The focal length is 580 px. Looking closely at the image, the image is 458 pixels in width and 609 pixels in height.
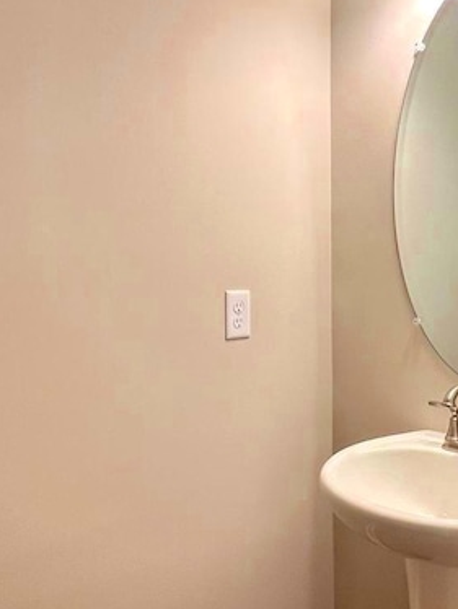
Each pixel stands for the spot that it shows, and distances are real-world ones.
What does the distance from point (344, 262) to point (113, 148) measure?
2.37 feet

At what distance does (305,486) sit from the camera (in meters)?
1.67

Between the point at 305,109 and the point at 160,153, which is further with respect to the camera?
the point at 305,109

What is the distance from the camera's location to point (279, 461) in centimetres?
160

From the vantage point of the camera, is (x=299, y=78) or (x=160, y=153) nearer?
(x=160, y=153)

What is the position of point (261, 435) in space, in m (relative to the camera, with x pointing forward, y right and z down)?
(1.56, 0.10, 0.36)

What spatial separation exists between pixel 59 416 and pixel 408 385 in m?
0.86

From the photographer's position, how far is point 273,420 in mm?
1582

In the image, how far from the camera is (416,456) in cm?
137

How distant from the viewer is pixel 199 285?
1.41 m

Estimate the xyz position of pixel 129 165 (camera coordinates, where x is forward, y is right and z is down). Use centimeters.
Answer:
(129, -20, -29)

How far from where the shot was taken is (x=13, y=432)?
1162 mm

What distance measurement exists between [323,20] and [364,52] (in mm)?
168

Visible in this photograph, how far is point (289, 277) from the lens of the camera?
62.9 inches

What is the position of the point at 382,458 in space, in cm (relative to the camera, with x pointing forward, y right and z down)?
(138, 38, 38)

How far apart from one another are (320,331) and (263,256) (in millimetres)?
308

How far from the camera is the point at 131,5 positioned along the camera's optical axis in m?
1.28

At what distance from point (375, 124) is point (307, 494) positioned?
107cm

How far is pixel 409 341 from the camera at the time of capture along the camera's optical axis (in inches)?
58.7

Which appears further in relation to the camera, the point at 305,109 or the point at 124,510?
the point at 305,109

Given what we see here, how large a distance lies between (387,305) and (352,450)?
42 cm
